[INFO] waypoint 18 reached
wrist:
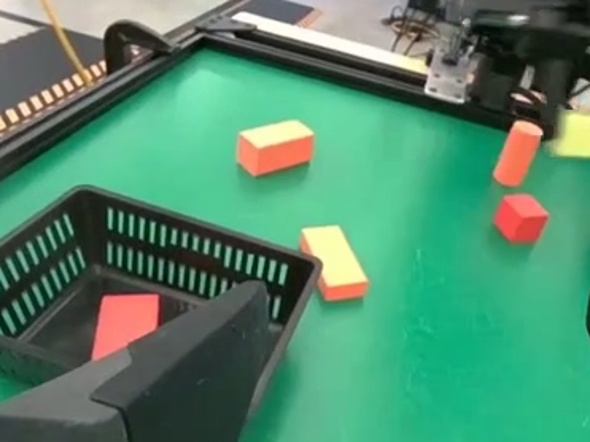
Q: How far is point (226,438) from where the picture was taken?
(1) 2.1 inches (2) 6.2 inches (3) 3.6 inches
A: (3) 3.6 inches
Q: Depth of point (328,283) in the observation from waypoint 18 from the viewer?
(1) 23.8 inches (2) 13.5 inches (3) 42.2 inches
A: (2) 13.5 inches
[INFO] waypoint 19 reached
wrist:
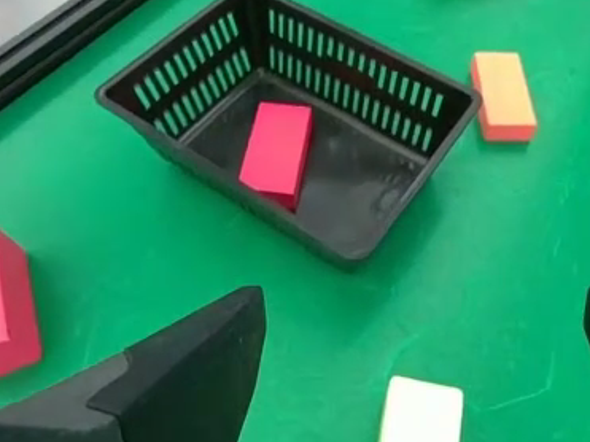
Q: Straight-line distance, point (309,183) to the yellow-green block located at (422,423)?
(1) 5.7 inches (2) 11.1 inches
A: (1) 5.7 inches
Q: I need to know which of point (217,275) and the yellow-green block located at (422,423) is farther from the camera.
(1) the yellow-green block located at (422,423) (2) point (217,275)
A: (2) point (217,275)
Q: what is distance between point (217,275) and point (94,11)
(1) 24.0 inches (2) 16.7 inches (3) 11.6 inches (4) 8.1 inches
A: (4) 8.1 inches
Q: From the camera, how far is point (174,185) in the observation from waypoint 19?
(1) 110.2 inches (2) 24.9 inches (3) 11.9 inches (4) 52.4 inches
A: (3) 11.9 inches
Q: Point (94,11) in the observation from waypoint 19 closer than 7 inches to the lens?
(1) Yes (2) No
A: (2) No
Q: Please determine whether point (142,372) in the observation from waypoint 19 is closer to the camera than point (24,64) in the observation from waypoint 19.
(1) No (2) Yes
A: (2) Yes
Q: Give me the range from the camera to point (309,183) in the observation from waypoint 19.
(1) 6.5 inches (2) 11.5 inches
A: (2) 11.5 inches
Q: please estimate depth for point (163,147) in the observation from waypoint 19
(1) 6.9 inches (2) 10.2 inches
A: (2) 10.2 inches
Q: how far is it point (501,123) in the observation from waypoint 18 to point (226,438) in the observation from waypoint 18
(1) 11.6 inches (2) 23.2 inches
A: (2) 23.2 inches
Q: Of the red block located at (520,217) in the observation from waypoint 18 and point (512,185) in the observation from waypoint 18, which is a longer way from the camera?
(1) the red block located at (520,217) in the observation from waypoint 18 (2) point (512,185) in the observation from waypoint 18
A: (2) point (512,185) in the observation from waypoint 18
